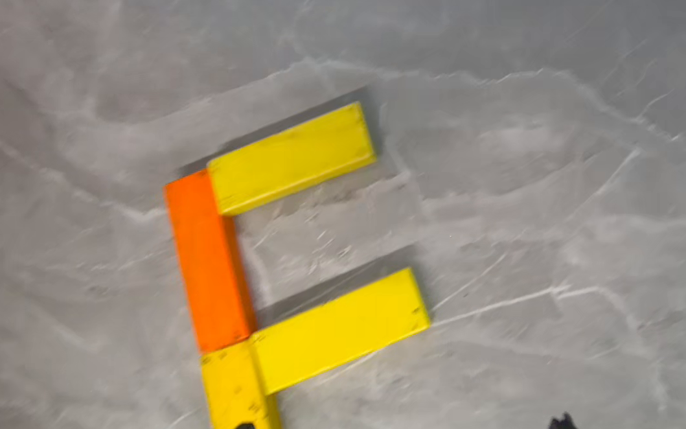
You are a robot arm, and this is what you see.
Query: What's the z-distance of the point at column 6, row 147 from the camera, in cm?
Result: 31.7 cm
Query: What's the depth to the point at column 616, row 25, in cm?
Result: 20.7 cm
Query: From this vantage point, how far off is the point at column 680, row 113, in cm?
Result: 19.4 cm
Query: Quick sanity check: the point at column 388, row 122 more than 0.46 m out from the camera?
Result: no
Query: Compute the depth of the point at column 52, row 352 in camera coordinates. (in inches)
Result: 11.5 in
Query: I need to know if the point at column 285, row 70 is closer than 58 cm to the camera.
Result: yes
